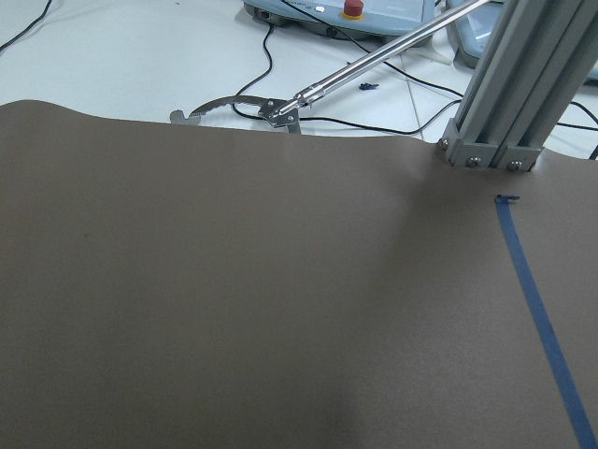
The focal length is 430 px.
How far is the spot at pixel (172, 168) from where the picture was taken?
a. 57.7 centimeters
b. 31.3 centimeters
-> b
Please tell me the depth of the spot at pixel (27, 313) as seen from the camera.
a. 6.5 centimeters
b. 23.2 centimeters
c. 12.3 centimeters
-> b
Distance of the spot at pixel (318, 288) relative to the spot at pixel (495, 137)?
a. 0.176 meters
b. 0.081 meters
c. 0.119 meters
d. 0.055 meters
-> a
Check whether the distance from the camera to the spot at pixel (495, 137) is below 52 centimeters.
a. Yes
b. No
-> a
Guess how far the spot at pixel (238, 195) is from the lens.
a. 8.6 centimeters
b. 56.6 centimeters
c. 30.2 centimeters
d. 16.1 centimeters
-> c
